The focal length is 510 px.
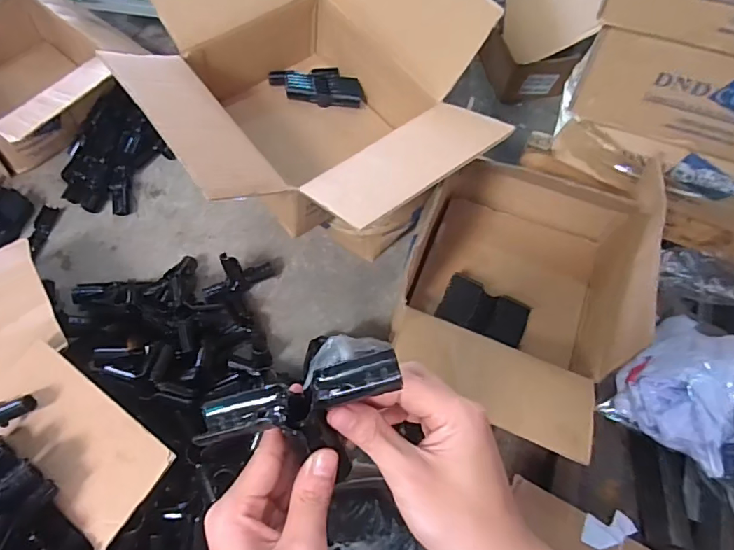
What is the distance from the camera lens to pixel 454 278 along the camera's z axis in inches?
33.29

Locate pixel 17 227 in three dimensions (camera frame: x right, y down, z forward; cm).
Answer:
(-66.2, -9.1, 88.0)

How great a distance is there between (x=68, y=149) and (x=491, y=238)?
843 mm

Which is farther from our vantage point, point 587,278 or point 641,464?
point 587,278

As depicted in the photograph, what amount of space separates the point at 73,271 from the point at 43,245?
0.078m

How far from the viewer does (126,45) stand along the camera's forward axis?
3.542 ft

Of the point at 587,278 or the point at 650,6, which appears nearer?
the point at 650,6

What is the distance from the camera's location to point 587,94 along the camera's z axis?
29.09 inches

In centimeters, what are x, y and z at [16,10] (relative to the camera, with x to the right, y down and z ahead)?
(-75.8, -57.2, 102.1)

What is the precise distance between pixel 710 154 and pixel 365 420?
0.665 m

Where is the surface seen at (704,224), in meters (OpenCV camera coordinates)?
(0.506, -0.074, 0.857)

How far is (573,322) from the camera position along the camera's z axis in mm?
853

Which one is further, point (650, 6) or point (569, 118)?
point (569, 118)

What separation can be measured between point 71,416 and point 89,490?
0.096 metres

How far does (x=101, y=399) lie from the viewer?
602 millimetres

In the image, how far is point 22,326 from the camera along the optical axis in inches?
25.41

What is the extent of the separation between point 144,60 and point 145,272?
1.238 feet

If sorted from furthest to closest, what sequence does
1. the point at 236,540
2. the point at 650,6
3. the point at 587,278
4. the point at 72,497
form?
1. the point at 587,278
2. the point at 650,6
3. the point at 72,497
4. the point at 236,540

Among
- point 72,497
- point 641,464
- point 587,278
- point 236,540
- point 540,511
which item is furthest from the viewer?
point 587,278

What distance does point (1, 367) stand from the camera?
61.7 centimetres

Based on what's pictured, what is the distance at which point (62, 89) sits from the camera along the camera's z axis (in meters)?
0.875

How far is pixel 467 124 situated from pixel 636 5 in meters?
0.212

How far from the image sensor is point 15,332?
640 millimetres
